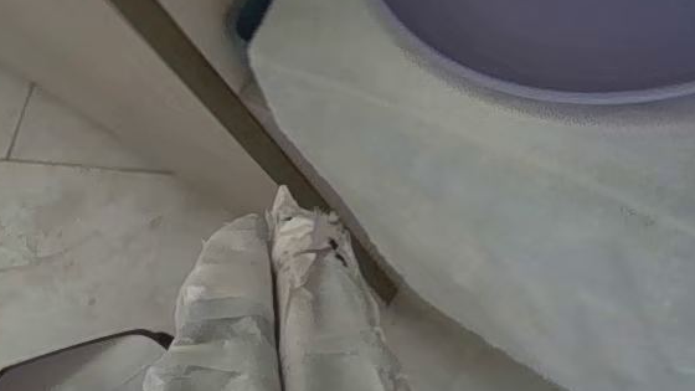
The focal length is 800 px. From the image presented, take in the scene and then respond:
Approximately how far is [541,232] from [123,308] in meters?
0.69

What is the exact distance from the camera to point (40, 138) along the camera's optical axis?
3.349 feet

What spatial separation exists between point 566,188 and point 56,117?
86.4 cm

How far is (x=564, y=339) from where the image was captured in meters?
0.40

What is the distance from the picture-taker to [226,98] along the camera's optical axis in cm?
40.0

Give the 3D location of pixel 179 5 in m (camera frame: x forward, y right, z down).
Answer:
(0.349, -0.074, -0.082)

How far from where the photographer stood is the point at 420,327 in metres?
0.76

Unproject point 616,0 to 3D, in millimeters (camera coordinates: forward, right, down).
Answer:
(304, 90, -66)

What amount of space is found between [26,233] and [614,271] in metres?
0.86

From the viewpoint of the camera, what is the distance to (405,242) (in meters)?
0.44

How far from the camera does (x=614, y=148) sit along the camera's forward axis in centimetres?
28.5

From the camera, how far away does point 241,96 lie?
405 millimetres

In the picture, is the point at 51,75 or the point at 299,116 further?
the point at 51,75

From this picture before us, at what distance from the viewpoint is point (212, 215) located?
0.89 meters

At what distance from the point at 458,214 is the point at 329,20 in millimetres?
96

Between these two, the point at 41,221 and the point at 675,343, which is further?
the point at 41,221

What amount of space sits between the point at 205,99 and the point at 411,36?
0.12 m

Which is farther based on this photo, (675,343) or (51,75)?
(51,75)

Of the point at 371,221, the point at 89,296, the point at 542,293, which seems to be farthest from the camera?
the point at 89,296

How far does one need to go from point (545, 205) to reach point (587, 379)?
0.18 meters

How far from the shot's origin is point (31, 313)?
3.115 ft

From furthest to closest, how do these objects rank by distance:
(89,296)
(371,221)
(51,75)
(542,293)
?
(89,296) → (51,75) → (371,221) → (542,293)

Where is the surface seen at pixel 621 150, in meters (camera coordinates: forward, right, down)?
(0.284, 0.087, -0.013)
